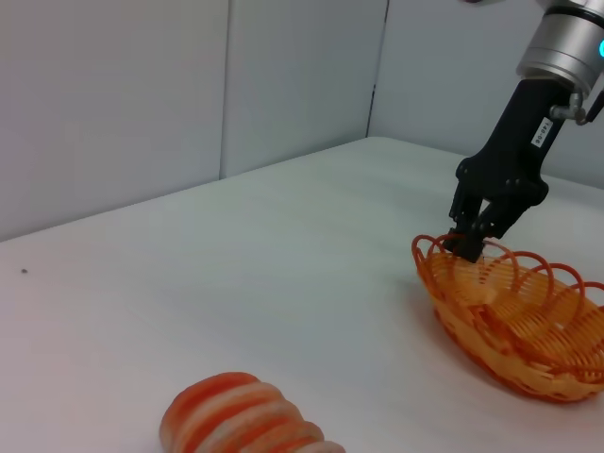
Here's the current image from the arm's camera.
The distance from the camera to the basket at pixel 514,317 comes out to 0.421m.
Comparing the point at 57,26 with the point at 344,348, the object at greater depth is the point at 57,26.
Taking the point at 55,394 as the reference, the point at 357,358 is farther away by 0.063m.
